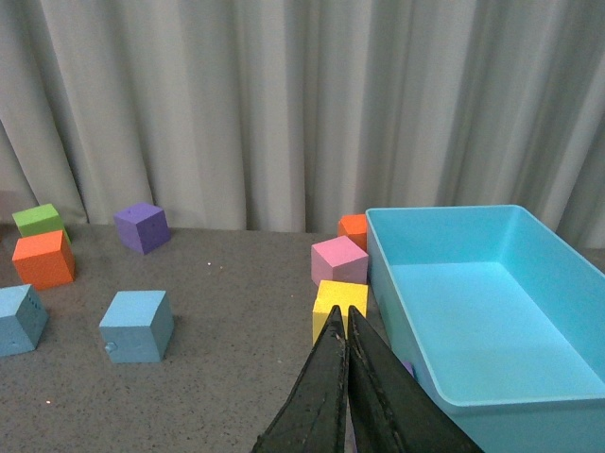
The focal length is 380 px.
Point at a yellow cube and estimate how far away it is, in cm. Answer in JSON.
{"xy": [343, 294], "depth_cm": 45.0}
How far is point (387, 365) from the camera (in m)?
0.08
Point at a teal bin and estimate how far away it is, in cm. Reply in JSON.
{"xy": [492, 306], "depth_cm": 52.1}
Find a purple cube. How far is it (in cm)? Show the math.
Pixel: (142, 224)
Edges: (119, 236), (165, 220)
Size in the image = sqrt((165 - 119)^2 + (236 - 220)^2) = 49 px
Real size ≈ 8.4 cm
Depth = focal length * real size / size in the image = 380 * 8.4 / 49 = 65.1 cm
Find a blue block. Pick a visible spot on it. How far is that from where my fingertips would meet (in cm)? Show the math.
Where the fingertips would meet: at (332, 315), depth ≈ 10.0 cm
Blue block: at (137, 323), depth ≈ 40.8 cm
Ahead = object depth - fingertip depth = 40.8 - 10.0 = 30.8 cm
Right of the fingertips ≈ -18.8 cm
Down from the fingertips ≈ 7.8 cm
Total distance = sqrt(ahead^2 + right^2 + down^2) = sqrt(30.8^2 + (-18.8)^2 + 7.8^2) = 36.9 cm
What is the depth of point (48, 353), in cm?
45.5
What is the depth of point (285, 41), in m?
0.55
